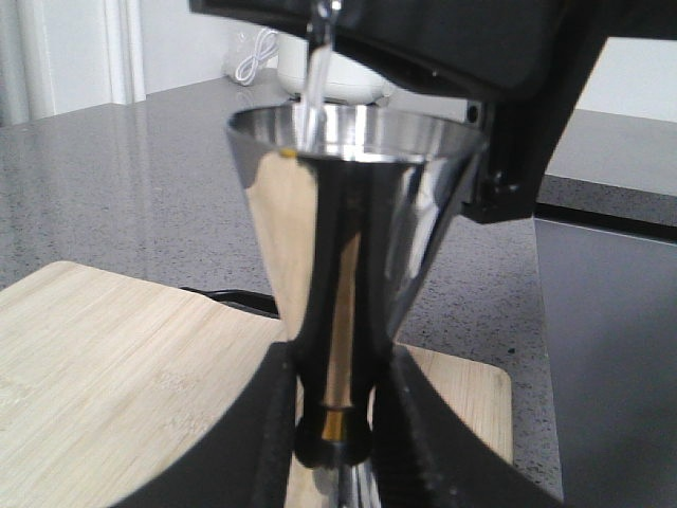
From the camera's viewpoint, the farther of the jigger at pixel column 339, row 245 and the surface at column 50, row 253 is the surface at column 50, row 253.
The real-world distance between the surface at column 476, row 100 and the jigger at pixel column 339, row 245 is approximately 7.0cm.
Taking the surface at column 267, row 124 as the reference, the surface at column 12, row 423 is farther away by 10.4cm.
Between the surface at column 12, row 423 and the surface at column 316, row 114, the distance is 19.0cm.
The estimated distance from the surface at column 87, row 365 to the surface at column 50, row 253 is 16.5cm.
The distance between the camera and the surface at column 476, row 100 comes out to 13.1cm.
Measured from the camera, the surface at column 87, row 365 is 24.5cm away.
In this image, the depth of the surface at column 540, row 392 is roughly 28.4cm.
